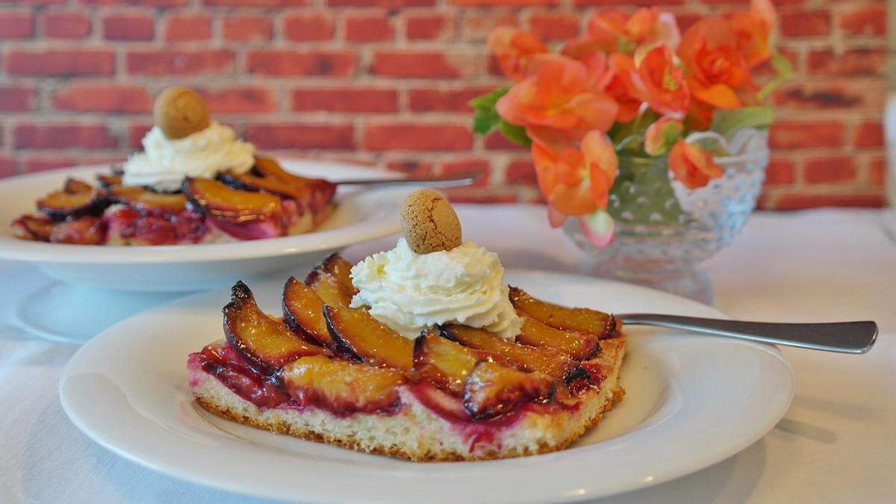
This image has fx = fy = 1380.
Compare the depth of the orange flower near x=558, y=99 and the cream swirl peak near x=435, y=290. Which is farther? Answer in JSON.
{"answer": "orange flower"}
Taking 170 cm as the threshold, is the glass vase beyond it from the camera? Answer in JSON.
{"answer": false}
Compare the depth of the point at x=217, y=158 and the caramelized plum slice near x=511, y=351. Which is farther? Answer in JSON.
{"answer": "point at x=217, y=158"}
